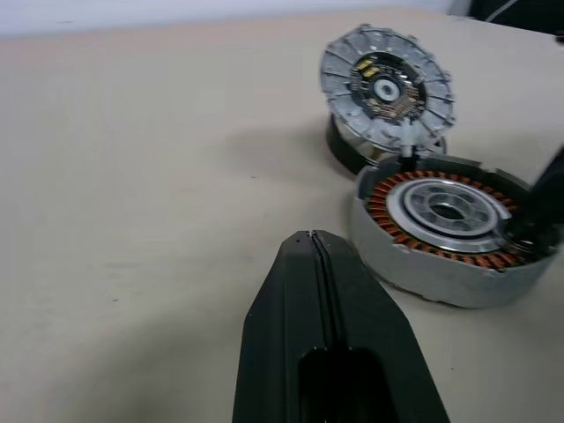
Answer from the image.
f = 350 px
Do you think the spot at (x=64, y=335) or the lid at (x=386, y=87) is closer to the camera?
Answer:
the spot at (x=64, y=335)
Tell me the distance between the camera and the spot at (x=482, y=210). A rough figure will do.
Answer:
16 cm
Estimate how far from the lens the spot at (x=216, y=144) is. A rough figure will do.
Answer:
24 cm
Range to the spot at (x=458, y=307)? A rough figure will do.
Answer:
14 cm
